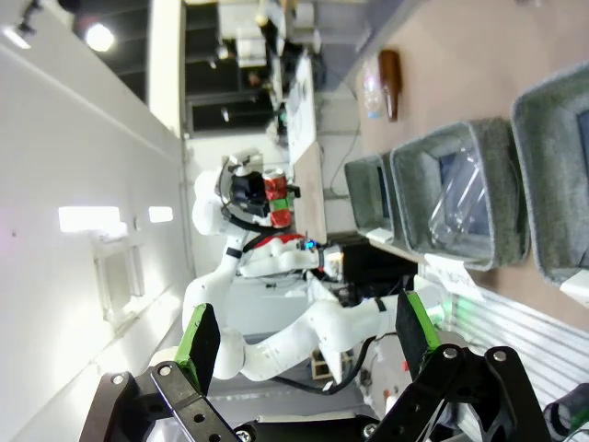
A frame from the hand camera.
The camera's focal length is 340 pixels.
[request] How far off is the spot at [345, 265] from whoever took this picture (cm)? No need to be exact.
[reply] About 166 centimetres.
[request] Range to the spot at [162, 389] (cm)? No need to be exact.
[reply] About 9 centimetres.
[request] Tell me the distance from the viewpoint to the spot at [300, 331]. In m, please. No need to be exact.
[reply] About 0.81 metres.
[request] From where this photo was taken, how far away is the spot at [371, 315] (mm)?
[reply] About 793 millimetres.
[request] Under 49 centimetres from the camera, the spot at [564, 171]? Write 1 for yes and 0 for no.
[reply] 1
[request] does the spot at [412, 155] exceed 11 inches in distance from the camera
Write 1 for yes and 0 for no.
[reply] 1
